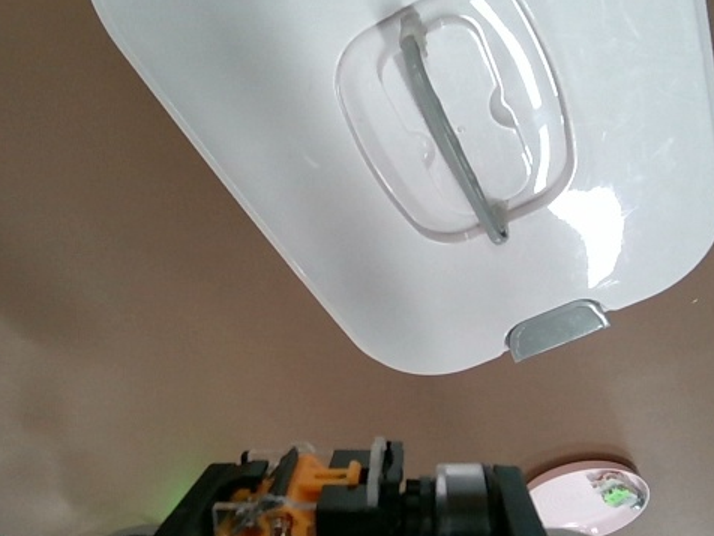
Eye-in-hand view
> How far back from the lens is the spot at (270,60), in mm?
Somewhere near 265mm.
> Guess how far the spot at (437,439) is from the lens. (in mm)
683mm from the camera.
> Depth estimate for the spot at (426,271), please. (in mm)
Its depth is about 336mm.
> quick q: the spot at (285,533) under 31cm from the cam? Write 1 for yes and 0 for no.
1
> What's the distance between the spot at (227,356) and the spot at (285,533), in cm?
That's roughly 47.6cm.
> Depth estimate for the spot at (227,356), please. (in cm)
About 59.1cm.
